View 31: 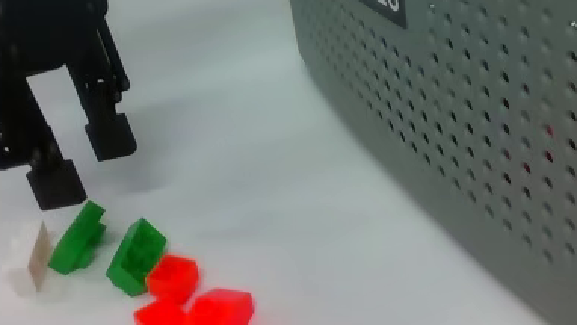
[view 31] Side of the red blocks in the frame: left.
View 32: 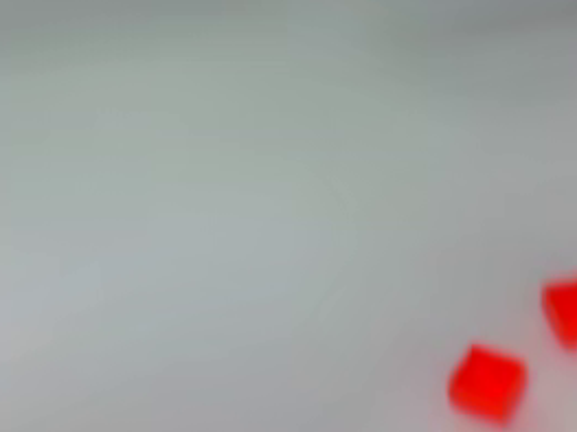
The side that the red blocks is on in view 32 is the right.
